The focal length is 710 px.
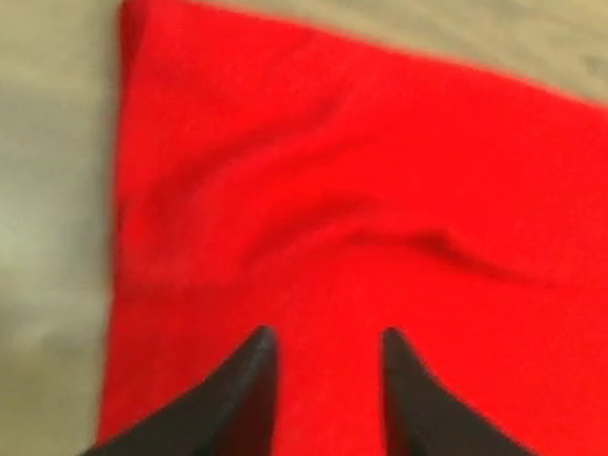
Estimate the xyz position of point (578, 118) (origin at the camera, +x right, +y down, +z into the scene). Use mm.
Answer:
(128, -51, 324)

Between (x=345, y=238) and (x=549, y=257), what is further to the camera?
(x=549, y=257)

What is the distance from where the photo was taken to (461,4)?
1.006ft

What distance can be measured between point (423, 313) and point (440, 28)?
121mm

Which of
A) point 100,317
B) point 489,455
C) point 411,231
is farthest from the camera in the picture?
point 411,231

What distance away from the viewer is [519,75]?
318 millimetres

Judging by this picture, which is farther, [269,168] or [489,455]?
[269,168]

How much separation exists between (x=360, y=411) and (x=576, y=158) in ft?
0.509

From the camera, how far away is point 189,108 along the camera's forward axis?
9.47 inches

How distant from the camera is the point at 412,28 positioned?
0.964ft

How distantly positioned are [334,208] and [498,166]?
0.082 metres

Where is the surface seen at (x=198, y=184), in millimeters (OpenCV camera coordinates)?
(-35, -14, 241)

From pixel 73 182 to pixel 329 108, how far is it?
0.094m

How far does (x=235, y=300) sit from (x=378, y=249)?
6.1cm

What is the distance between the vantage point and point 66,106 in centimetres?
23.1

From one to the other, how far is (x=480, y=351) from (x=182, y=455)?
225 millimetres

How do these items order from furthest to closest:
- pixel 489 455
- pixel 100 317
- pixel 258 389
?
pixel 100 317
pixel 258 389
pixel 489 455

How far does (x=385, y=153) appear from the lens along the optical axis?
0.273 meters

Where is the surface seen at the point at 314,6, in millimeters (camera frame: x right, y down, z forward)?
(5, -84, 274)

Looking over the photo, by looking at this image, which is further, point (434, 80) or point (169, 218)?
point (434, 80)

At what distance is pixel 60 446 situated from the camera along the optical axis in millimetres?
219

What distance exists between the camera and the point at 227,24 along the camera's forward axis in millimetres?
250

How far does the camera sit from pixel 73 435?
0.724ft
